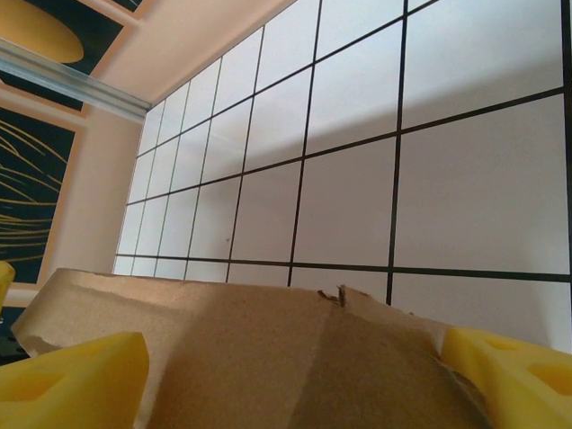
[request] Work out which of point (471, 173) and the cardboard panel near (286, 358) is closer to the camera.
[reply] the cardboard panel near (286, 358)
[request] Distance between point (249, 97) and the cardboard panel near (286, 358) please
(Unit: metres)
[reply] 0.402 metres
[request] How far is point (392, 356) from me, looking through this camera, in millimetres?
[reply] 78 millimetres
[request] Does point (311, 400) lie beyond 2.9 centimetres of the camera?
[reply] yes
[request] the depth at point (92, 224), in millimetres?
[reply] 712 millimetres
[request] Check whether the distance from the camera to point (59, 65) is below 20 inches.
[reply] no
